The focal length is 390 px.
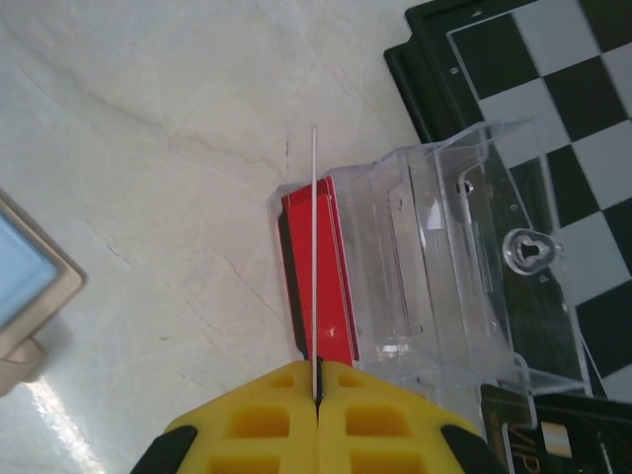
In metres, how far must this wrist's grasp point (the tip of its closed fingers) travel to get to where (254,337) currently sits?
0.134

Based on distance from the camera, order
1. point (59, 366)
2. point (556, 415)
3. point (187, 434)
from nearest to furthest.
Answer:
point (187, 434) < point (556, 415) < point (59, 366)

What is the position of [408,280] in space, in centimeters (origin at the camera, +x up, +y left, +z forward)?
(-2.0, -4.6, 18.5)

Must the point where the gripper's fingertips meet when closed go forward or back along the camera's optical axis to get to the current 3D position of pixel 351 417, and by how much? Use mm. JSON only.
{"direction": "back", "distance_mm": 23}

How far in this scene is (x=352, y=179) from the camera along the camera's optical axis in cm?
19.2

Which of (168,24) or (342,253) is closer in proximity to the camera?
(342,253)

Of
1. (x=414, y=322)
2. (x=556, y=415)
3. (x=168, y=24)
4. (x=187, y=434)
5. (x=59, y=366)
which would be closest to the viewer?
(x=187, y=434)

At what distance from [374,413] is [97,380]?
19.4cm

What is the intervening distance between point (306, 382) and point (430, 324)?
0.115 m

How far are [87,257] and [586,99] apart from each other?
11.40 inches

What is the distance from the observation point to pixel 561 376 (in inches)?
5.74

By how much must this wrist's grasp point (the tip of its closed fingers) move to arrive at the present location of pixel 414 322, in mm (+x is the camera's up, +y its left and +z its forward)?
(-4, -47, 89)

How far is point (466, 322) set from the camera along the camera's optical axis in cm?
16.9

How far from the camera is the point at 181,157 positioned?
0.225 metres

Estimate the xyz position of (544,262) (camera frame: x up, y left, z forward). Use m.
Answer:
(-0.009, -0.093, 0.153)

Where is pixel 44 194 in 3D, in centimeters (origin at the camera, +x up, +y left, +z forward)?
(2.5, 14.9, 21.5)

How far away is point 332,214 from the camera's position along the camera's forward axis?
0.179 m

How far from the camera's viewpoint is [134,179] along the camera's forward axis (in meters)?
0.221

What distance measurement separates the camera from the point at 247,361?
0.717 feet

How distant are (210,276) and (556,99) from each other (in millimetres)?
215

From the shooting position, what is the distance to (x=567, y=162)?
0.207 meters

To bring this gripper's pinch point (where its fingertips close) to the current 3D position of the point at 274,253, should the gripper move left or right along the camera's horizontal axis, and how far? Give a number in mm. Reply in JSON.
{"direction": "left", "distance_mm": 23}

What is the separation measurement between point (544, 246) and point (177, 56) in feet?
0.719

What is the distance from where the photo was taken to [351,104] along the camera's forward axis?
0.783 ft

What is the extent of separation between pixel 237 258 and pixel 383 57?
0.155 meters

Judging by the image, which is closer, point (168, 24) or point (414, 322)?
point (414, 322)

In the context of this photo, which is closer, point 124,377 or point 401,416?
point 401,416
